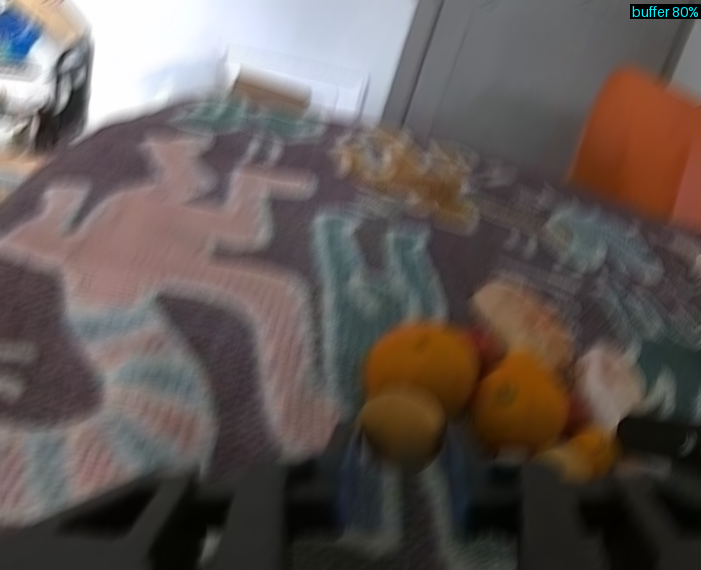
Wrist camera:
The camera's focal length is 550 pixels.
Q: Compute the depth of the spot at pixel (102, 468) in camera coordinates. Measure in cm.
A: about 15.1 centimeters
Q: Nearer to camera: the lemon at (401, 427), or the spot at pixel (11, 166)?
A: the lemon at (401, 427)
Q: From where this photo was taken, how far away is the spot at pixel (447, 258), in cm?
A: about 32.0 centimeters
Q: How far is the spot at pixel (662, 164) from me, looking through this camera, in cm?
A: about 76.6 centimeters
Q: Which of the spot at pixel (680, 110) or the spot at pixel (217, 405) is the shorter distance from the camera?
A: the spot at pixel (217, 405)
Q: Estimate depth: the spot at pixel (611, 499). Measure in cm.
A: about 8.4 centimeters
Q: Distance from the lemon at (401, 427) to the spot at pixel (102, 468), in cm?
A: about 9.4 centimeters
